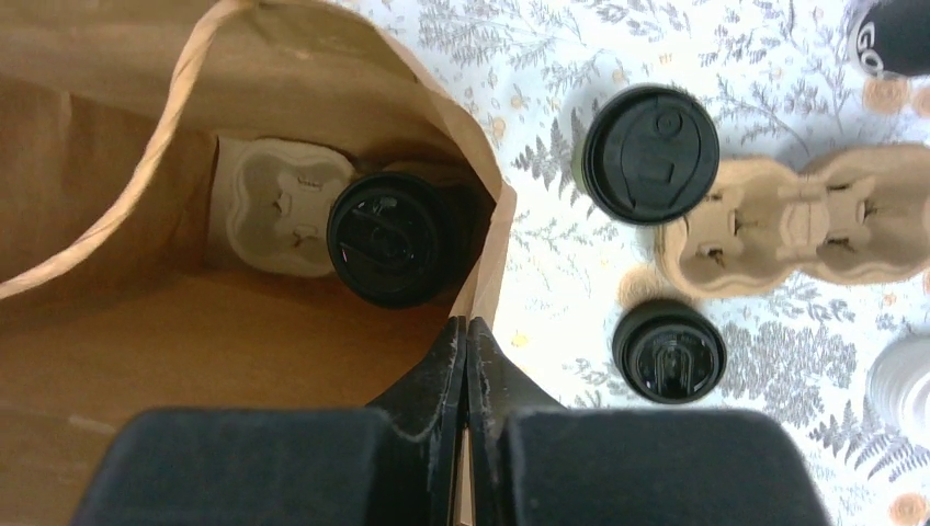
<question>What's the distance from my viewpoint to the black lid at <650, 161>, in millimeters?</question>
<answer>296</answer>
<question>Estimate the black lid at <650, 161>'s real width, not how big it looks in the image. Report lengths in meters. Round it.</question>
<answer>0.08</answer>
